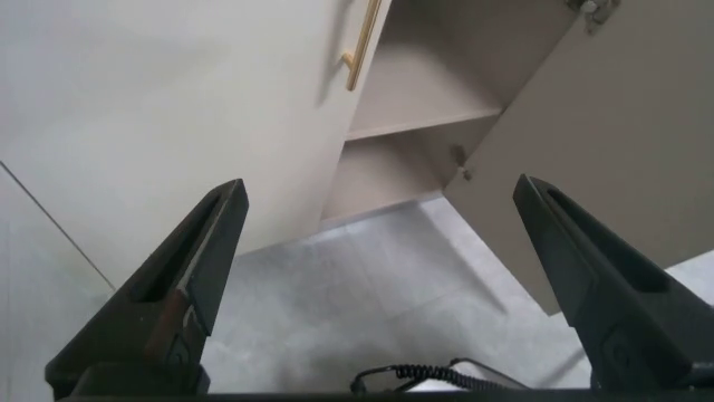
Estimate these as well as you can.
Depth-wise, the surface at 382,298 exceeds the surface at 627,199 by 27.5cm.
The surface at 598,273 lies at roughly 8.4cm from the camera.
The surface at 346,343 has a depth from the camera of 81.2cm.
